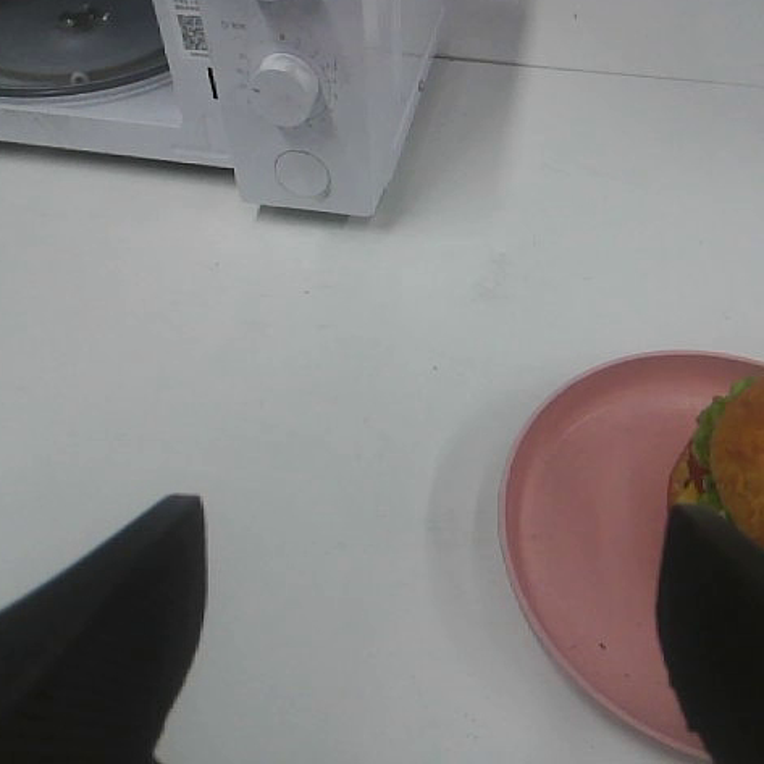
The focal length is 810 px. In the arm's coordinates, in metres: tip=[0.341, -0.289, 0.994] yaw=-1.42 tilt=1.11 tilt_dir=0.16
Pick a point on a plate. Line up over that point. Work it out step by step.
Plate: at (595, 524)
Spot straight below the gripper: below the image
Gap right in the image ≈ 0.077 m
Gap up in the image ≈ 0.144 m
Image right, in the arm's axes = (cos(yaw), sin(yaw)) = (cos(-1.42), sin(-1.42)) = (0.150, -0.989)
Image up, in the arm's axes = (-sin(yaw), cos(yaw)) = (0.989, 0.150)
Move = gap right * image right + gap up * image up = 0.077 * (0.150, -0.989) + 0.144 * (0.989, 0.150) = (0.154, -0.055) m
New position = tip + move = (0.341, -0.289) + (0.154, -0.055) = (0.495, -0.344) m
Distance to move = sqrt(0.154^2 + (-0.055)^2) = 0.164 m
Lined up to begin with (within 0.02 m)? 0.164 >= 0.02, so no
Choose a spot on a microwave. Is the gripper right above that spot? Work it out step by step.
Microwave: at (330, 86)
Spot straight below the gripper: below the image
Gap right in the image ≈ -0.057 m
Gap up in the image ≈ 0.362 m
Image right, in the arm's axes = (cos(yaw), sin(yaw)) = (cos(-1.42), sin(-1.42)) = (0.150, -0.989)
Image up, in the arm's axes = (-sin(yaw), cos(yaw)) = (0.989, 0.150)
Move = gap right * image right + gap up * image up = -0.057 * (0.150, -0.989) + 0.362 * (0.989, 0.150) = (0.349, 0.111) m
New position = tip + move = (0.341, -0.289) + (0.349, 0.111) = (0.690, -0.178) m
Distance to move = sqrt(0.349^2 + 0.111^2) = 0.366 m
Lined up (within 0.02 m)? 0.366 >= 0.02, so no
